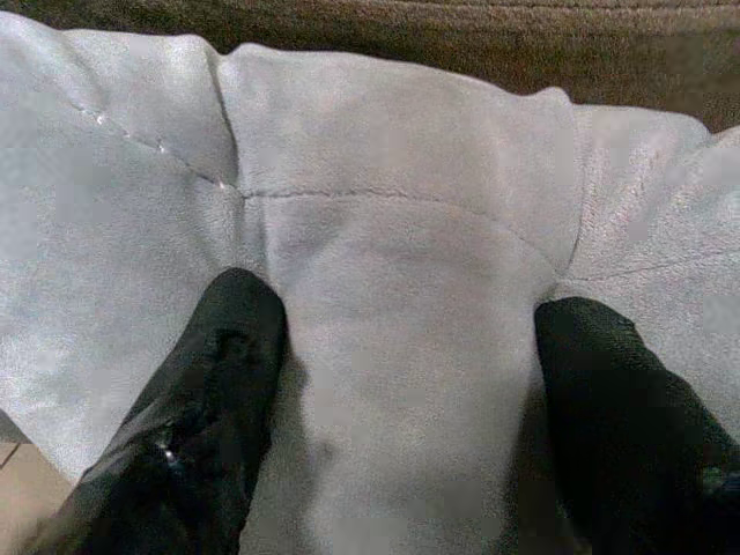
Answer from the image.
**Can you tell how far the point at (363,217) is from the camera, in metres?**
About 0.086 metres

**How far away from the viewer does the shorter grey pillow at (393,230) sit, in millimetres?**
About 85 millimetres

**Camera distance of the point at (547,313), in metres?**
About 0.089 metres

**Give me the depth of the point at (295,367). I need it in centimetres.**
About 9.0 centimetres

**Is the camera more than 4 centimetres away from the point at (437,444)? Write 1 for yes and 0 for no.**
1

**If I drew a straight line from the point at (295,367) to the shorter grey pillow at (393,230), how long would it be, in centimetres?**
About 3.2 centimetres

